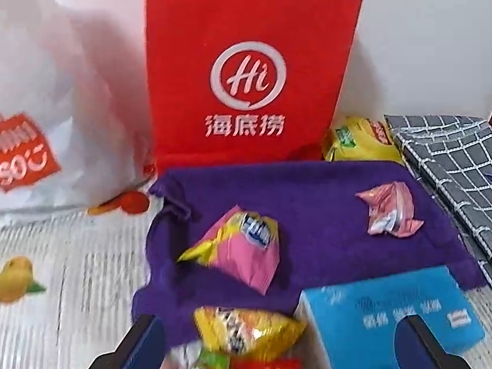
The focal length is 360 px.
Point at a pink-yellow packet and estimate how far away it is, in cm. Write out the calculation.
Location: (242, 248)
Endpoints: (223, 273), (248, 211)
Span in pixels = √((248 - 223)² + (273 - 211)²) = 67 px
Physical span ≈ 6.1 cm
Distance = focal length · physical span / span in pixels = 360 · 6.1 / 67 = 32.8 cm
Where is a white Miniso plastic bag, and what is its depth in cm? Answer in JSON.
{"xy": [15, 112], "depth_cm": 26.5}
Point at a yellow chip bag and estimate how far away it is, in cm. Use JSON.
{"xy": [361, 139], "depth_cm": 51.6}
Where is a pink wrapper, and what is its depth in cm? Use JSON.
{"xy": [388, 207], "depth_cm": 41.0}
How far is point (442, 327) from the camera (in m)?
0.271
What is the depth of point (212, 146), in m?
0.430
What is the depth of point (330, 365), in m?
0.242
